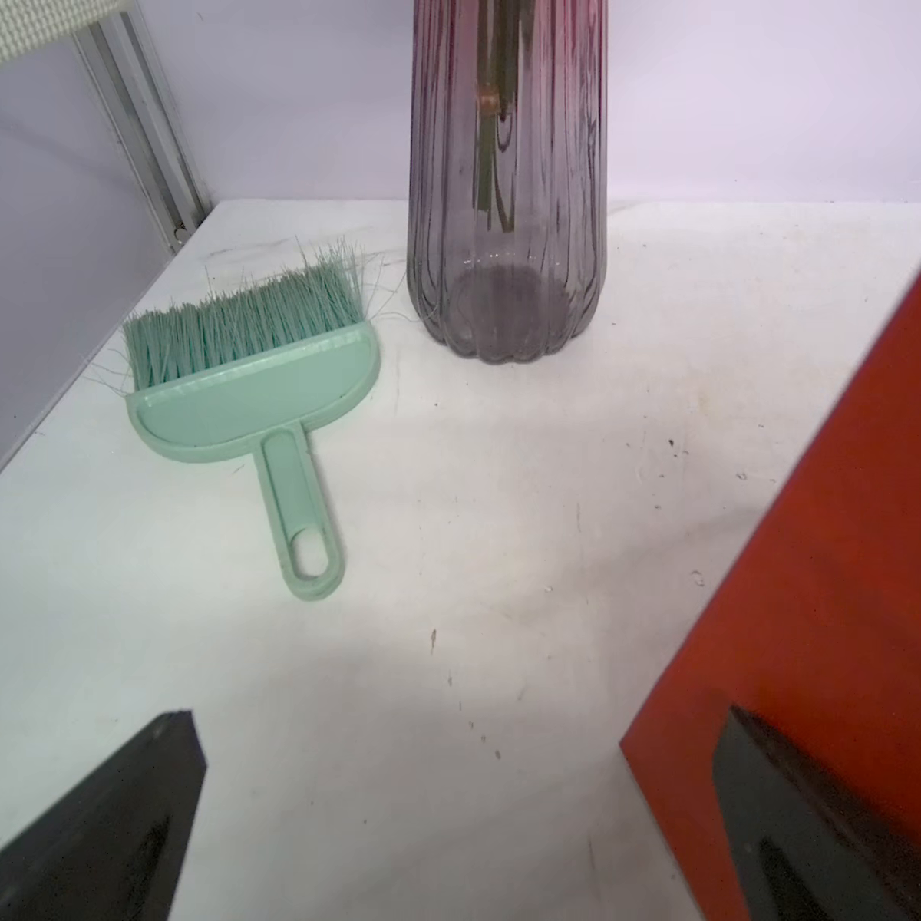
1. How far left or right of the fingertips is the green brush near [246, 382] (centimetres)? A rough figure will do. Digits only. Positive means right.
-12
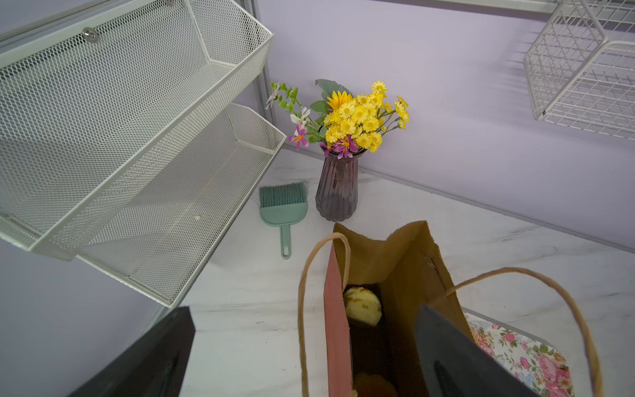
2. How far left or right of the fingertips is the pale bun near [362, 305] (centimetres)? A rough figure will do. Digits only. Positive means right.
8
